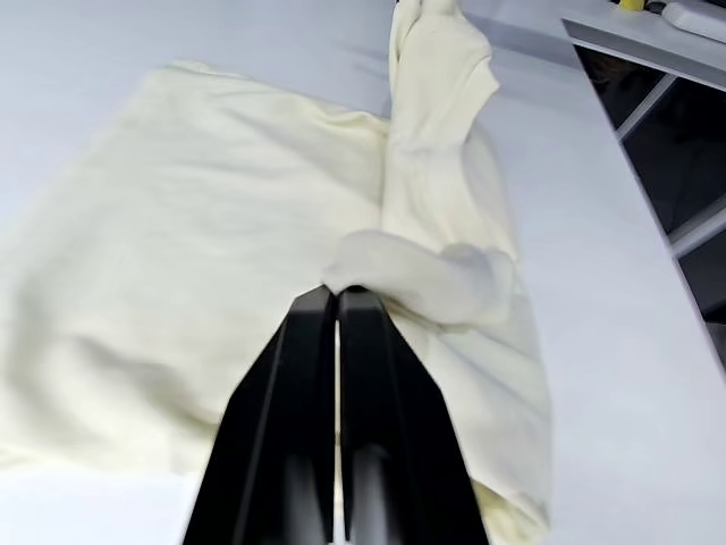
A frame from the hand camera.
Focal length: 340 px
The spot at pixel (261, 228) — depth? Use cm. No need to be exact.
22 cm

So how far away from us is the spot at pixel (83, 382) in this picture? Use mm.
155 mm

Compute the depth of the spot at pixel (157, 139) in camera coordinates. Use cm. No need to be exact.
26 cm

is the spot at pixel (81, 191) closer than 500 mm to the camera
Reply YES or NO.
YES

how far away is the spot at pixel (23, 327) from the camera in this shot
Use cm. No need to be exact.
16 cm

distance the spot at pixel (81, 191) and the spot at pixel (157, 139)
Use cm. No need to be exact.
7 cm

